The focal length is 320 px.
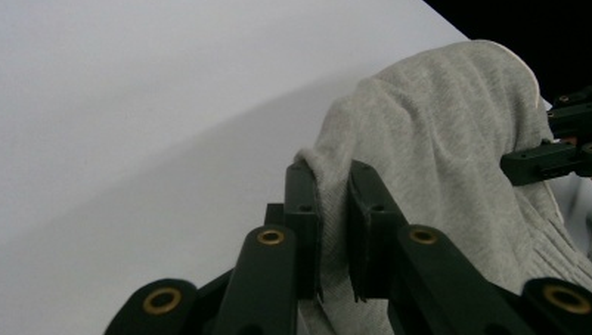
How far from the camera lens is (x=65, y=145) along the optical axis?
181 mm

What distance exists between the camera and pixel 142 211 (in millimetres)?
177

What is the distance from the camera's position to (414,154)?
0.164 meters

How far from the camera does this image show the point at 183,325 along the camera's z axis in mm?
52

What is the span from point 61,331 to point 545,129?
30.3 centimetres

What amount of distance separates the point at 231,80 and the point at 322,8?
0.169 meters

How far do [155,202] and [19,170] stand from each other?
7.0 centimetres

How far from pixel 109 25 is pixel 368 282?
26.2cm

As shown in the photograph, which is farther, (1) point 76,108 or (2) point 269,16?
(2) point 269,16

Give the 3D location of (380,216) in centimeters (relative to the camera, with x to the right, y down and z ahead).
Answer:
(2.0, 1.1, 7.5)

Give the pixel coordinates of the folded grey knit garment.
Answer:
[455, 161]

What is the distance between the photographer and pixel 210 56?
0.256 metres

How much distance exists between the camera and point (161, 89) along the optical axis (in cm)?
22.4

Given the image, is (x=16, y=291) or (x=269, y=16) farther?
(x=269, y=16)

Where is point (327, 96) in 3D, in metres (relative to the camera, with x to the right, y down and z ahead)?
(0.027, -0.061, 0.277)

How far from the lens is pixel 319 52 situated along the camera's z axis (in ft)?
1.009

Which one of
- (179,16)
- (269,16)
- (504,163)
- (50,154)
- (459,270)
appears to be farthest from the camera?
(269,16)

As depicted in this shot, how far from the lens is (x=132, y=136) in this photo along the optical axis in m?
0.198
